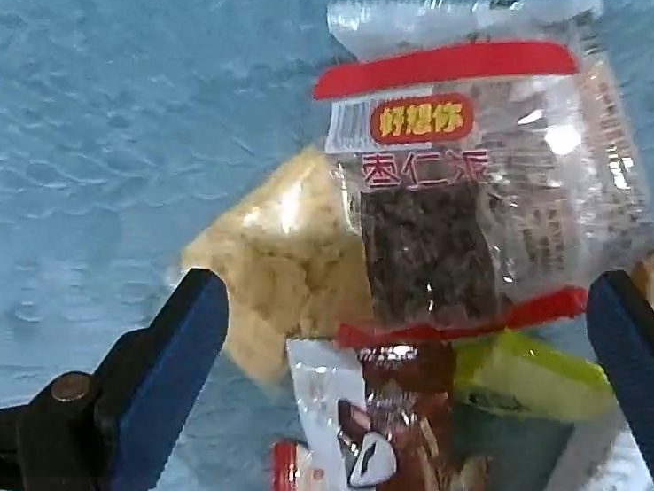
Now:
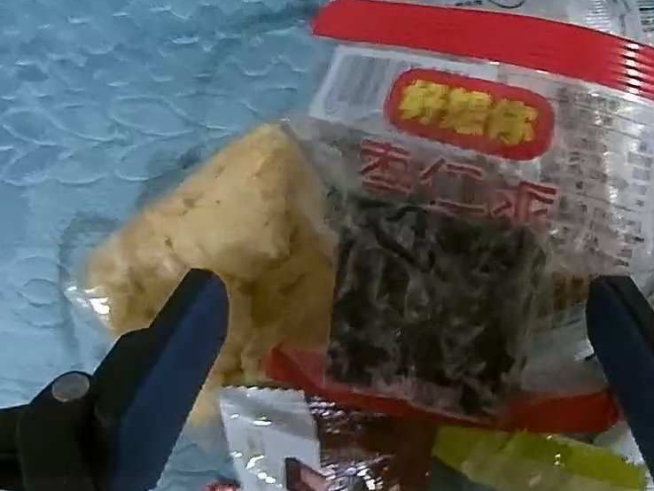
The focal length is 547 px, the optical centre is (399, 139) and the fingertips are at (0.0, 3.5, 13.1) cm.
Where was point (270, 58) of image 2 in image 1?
[310, 101]
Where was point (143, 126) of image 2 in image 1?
[215, 157]
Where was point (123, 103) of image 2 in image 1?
[198, 140]
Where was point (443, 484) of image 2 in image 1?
[465, 434]
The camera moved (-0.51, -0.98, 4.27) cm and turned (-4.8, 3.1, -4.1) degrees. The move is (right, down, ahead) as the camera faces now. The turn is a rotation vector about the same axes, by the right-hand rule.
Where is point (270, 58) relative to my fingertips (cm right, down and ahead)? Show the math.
Same point in image 1: (310, 101)
Lens distortion: too large to triangulate
Estimated depth ≈ 13.3 cm
Right of the camera = (x - centre x) × depth / focal length = (270 - 399) × 13.3 / 547 = -3.1 cm
Down from the camera = (y - centre y) × depth / focal length = (58 - 139) × 13.3 / 547 = -2.0 cm
Offset = (right, down, depth) - fingertips = (-3.1, -2.0, 13.3) - (0.0, 3.5, 13.1) = (-3.1, -5.5, 0.2) cm
Is that point where the fingertips would close? no
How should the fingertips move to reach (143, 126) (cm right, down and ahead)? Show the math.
Same point in image 1: (215, 157)
Lens distortion: too large to triangulate
Estimated depth ≈ 12.8 cm
Right of the camera ≈ -6.5 cm
Down from the camera ≈ -0.3 cm
Offset = (right, down, depth) - fingertips = (-6.5, -0.3, 12.8) - (0.0, 3.5, 13.1) = (-6.5, -3.8, -0.3) cm
Is that point where the fingertips would close? no
